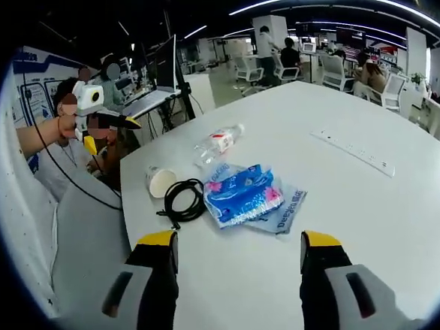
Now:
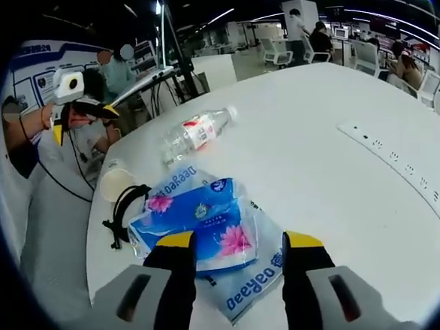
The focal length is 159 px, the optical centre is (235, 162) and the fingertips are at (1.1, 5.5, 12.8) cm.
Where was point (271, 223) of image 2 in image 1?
[286, 184]
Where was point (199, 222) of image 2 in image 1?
[249, 187]
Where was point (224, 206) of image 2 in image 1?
[261, 177]
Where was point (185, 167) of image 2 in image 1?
[222, 163]
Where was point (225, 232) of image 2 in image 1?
[265, 189]
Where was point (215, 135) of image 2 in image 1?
[233, 144]
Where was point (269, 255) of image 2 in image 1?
[290, 198]
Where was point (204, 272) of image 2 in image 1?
[259, 215]
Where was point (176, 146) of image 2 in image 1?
[210, 151]
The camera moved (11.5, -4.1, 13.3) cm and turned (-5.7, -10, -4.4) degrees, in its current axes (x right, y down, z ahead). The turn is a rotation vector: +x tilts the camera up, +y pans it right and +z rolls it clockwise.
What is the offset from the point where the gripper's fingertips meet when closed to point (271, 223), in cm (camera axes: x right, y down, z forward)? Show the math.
In image 1: (286, 184)
Lens distortion: small
Corrected for the turn = (286, 184) rotated by (5.7, 10, 4.4) degrees = (317, 174)
Disparity in y = 174 - 223 = -49 px
Pixels from centre = 174 - 162 = 12 px
Depth = (focal length * move down - pixels from centre * move ahead) / disparity = (159 * (-4.1) - 12 * 13.3) / (-49) = (-651.9 - 159.6) / (-49) = -811.5 / (-49) = 16.6 cm
Right of the camera ~ 4.1 cm
Down from the camera ~ 6.9 cm
From the fingertips = (right, down, depth) - fingertips = (4.1, 6.9, 16.6) - (1.1, 5.5, 12.8) = (3.0, 1.4, 3.8) cm
Would the fingertips close on that exact spot? no
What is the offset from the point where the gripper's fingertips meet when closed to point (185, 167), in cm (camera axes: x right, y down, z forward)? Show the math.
In image 1: (222, 163)
Lens distortion: small
Corrected for the turn = (222, 163) rotated by (5.7, 10, 4.4) degrees = (250, 147)
Disparity in x = 250 - 185 = 65 px
Pixels from centre = 250 - 235 = 15 px
Depth = (focal length * move right - pixels from centre * move ahead) / disparity = (159 * 11.5 - 15 * 13.3) / 65 = (1828.5 - 199.5) / 65 = 1629 / 65 = 25.1 cm
Right of the camera ~ -8.2 cm
Down from the camera ~ 0.8 cm
From the fingertips = (right, down, depth) - fingertips = (-8.2, 0.8, 25.1) - (1.1, 5.5, 12.8) = (-9.3, -4.7, 12.3) cm
Would the fingertips close on that exact spot? no
